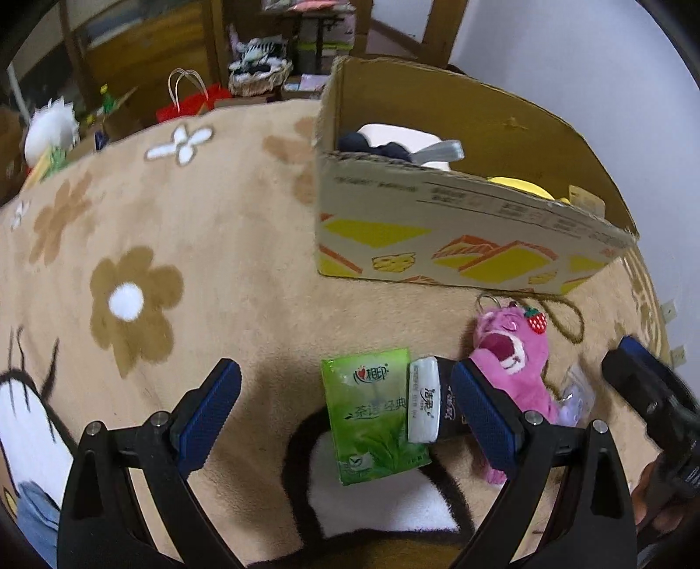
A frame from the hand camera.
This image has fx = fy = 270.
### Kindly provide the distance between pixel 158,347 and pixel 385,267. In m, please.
0.174

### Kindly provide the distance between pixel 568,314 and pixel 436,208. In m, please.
0.202

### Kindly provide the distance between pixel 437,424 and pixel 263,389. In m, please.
0.107

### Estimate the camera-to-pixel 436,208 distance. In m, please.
0.120

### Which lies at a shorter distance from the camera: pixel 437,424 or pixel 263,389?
pixel 437,424

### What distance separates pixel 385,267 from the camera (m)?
0.178

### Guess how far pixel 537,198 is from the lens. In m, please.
0.101

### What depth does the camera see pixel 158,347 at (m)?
0.157

